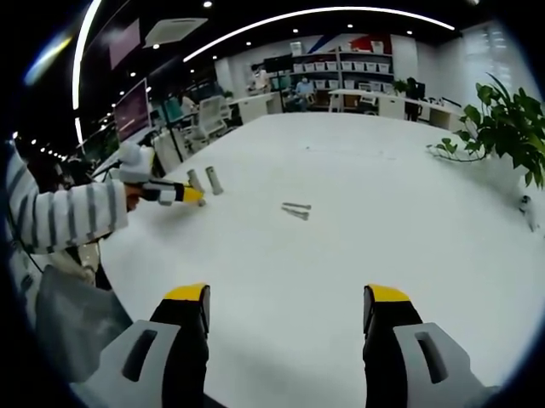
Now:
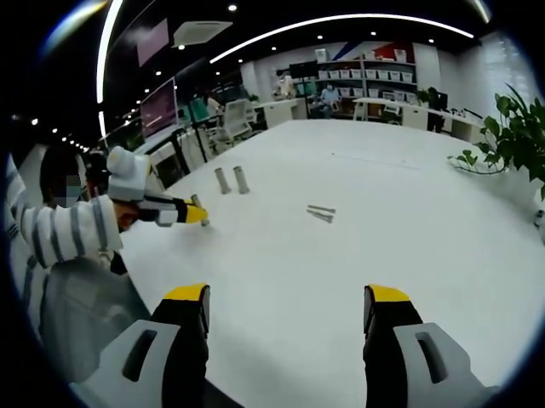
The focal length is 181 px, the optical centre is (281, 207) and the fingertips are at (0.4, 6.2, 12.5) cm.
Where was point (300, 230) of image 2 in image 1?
[276, 230]
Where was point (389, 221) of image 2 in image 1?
[369, 214]
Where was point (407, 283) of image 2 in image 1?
[394, 279]
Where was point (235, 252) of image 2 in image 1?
[213, 255]
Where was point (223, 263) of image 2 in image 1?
[203, 267]
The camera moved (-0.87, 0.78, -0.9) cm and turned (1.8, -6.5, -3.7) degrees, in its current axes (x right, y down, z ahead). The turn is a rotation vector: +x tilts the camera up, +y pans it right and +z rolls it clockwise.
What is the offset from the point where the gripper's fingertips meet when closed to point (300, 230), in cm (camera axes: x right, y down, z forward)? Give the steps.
In image 1: (276, 230)
Lens distortion: small
Corrected for the turn = (276, 230) rotated by (-1.8, 6.5, 3.7) degrees = (295, 236)
Disparity in y = 236 - 230 = 6 px, too small to triangulate
Depth by eye: about 29.1 cm
Right of the camera = (x - centre x) * depth / focal length = (300 - 281) * 29.1 / 181 = 3.1 cm
Down from the camera = (y - centre y) * depth / focal length = (230 - 207) * 29.1 / 181 = 3.7 cm
Offset = (right, down, depth) - fingertips = (3.1, 3.7, 29.1) - (0.4, 6.2, 12.5) = (2.7, -2.5, 16.6) cm
Would the fingertips close on that exact spot? no
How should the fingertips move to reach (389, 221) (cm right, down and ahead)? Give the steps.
In image 1: (369, 214)
Lens distortion: too large to triangulate
Depth by eye: about 26.6 cm
Right of the camera: about 18.3 cm
Down from the camera: about 2.3 cm
Offset = (right, down, depth) - fingertips = (18.3, 2.3, 26.6) - (0.4, 6.2, 12.5) = (17.9, -3.9, 14.1) cm
Would the fingertips close on that exact spot? no
